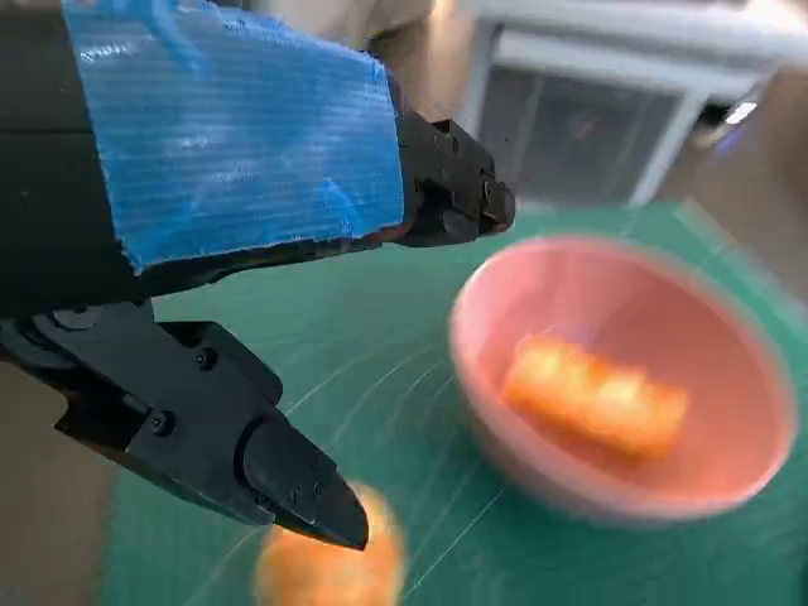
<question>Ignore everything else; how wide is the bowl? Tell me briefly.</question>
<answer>About 18.9 centimetres.</answer>
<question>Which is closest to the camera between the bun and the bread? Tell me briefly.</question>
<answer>The bun is in front.</answer>
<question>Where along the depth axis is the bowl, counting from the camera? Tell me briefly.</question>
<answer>Estimated at 32.1 centimetres.</answer>
